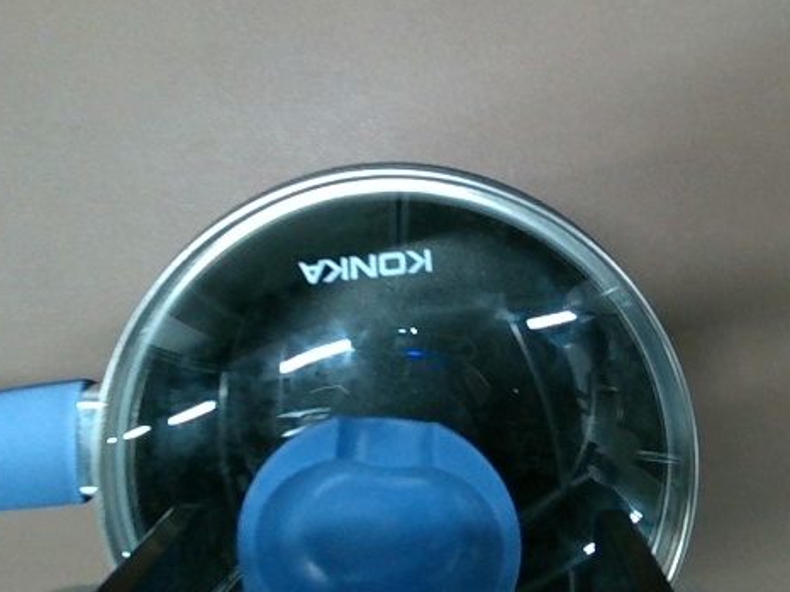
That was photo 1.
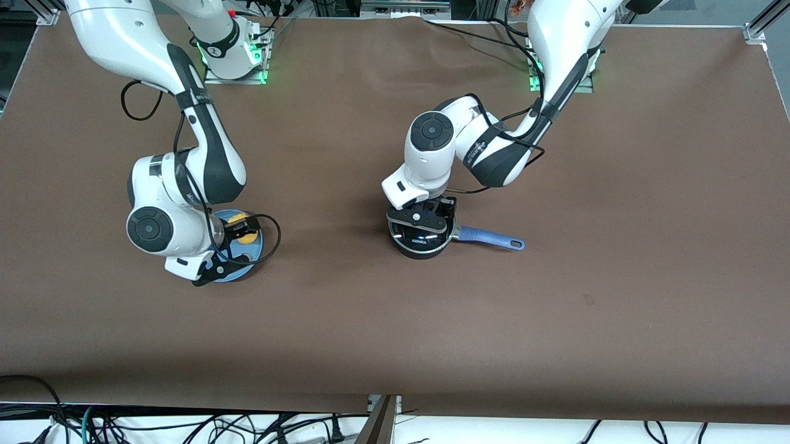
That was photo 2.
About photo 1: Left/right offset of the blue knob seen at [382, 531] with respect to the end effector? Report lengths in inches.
Looks like 0.1 inches to the left.
